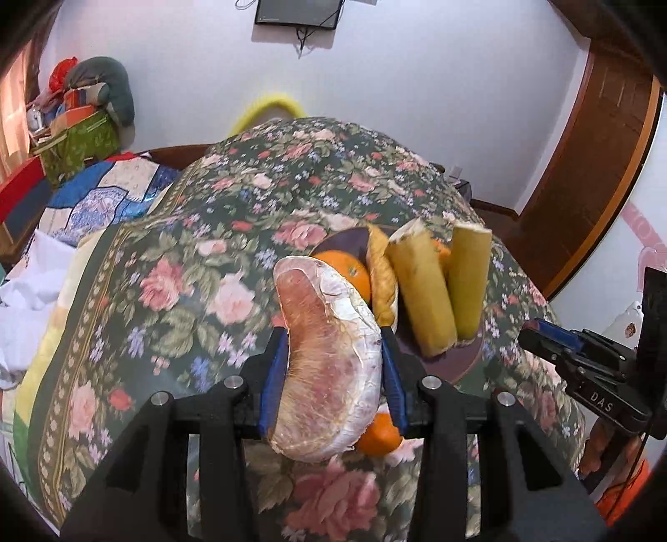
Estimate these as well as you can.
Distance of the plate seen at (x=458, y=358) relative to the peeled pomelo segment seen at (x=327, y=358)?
Approx. 16.3 centimeters.
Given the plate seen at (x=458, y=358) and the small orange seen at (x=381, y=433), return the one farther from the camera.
The plate.
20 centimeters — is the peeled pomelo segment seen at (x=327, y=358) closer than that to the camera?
Yes.
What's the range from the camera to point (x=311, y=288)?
Approx. 12.2 centimeters.
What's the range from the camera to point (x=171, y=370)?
Approx. 15.1 centimeters.
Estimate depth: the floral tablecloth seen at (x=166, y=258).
Approx. 21.2 centimeters.
